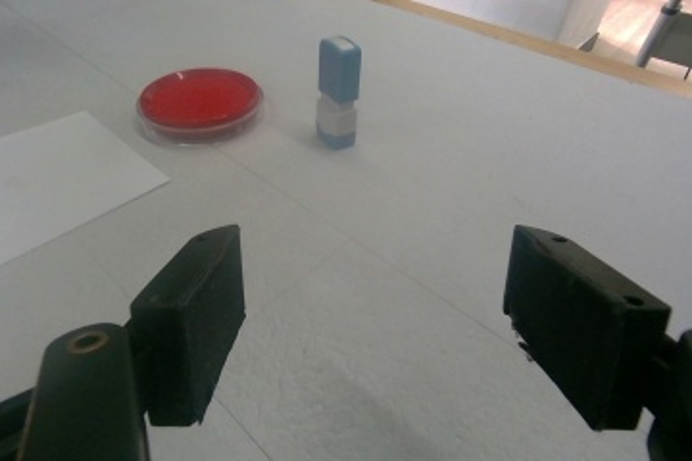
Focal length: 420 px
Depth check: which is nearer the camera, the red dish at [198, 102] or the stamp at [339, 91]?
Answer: The stamp
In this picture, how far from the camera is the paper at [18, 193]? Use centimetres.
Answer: 21.9 centimetres
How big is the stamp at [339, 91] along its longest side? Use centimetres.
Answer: 6.2 centimetres
